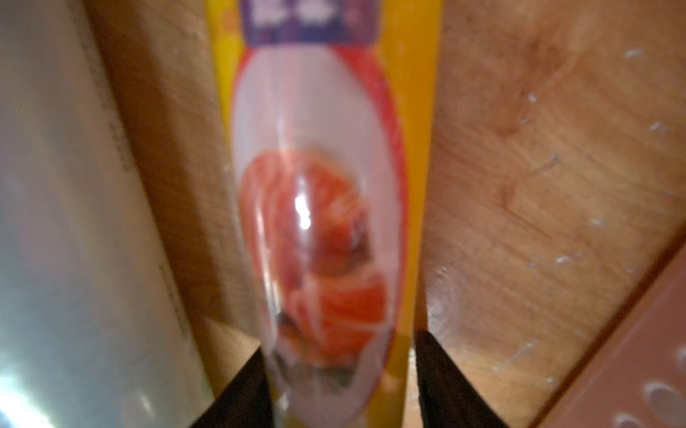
Seen from the camera, of the spot at [580, 365] and the wooden table at pixel [519, 184] the further one is the spot at [580, 365].
Looking through the camera, the spot at [223, 348] is about 100 mm away.
Out of the spot at [500, 352] and the spot at [442, 108], closest to the camera is the spot at [442, 108].
The difference in camera distance, the spot at [589, 351] minus the spot at [175, 15], is 32 mm.
